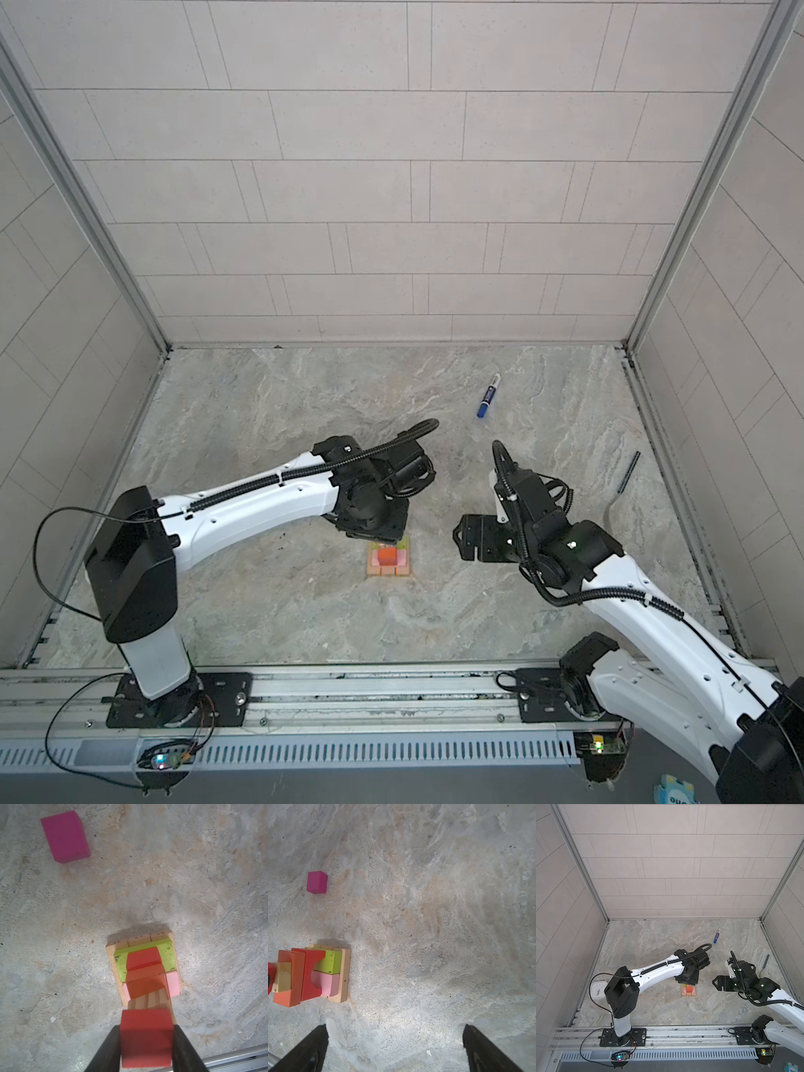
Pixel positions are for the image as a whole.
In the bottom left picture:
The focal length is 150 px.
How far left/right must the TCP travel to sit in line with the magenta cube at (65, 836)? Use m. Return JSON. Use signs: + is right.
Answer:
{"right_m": -0.07}
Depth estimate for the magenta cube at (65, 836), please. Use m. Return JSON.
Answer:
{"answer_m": 0.13}
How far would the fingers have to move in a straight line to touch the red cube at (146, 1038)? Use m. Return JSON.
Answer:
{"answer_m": 0.01}
